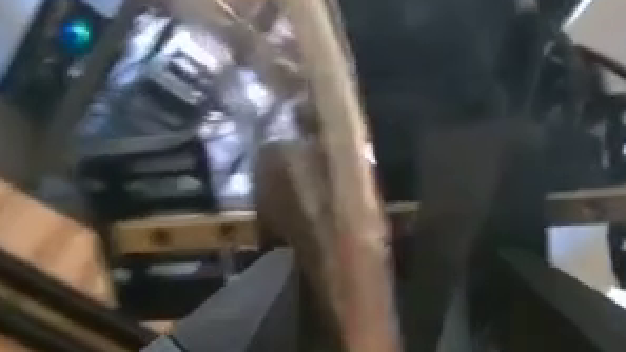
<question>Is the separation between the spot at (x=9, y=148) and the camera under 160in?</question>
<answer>yes</answer>
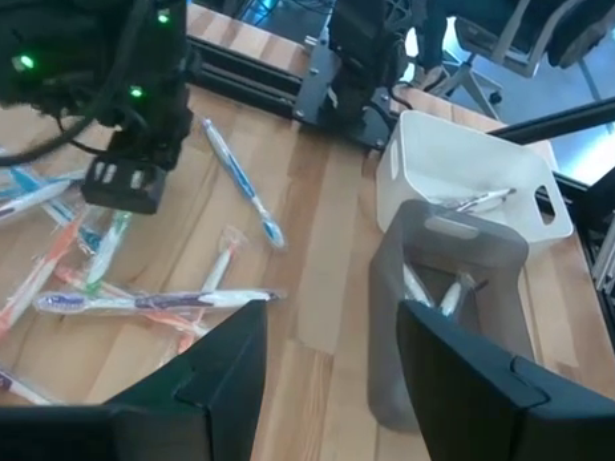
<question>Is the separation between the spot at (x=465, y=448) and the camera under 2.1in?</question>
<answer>no</answer>
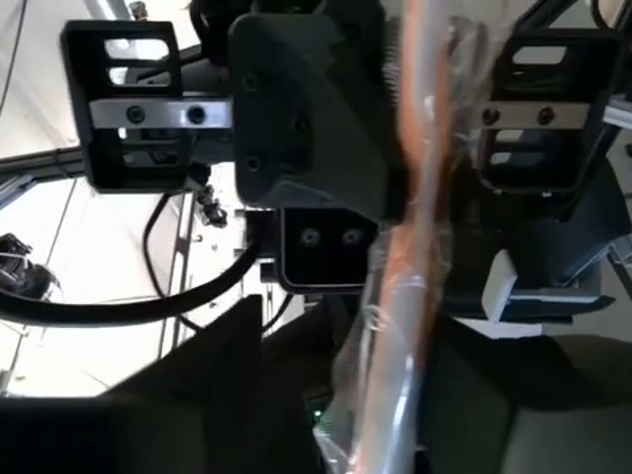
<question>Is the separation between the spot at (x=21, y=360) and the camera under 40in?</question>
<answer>no</answer>
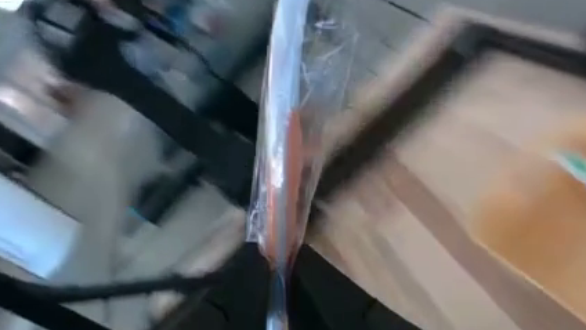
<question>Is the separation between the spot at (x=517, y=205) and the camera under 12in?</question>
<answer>no</answer>
